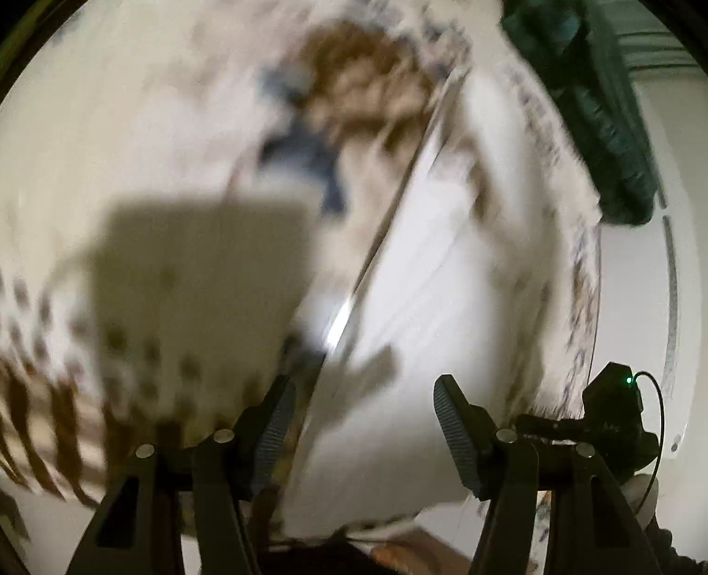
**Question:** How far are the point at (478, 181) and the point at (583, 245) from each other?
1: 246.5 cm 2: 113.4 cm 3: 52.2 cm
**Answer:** 3

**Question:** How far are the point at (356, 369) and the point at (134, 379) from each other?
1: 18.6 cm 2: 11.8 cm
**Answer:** 2

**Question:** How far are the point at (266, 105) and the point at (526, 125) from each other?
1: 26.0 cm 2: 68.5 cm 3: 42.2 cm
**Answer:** 3

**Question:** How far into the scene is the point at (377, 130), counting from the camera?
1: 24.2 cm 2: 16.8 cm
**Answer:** 2

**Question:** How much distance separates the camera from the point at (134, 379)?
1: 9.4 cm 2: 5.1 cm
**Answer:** 1

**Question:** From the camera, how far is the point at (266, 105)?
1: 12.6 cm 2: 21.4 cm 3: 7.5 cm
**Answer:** 1

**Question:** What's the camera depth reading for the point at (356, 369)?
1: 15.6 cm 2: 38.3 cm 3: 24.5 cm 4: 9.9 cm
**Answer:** 1

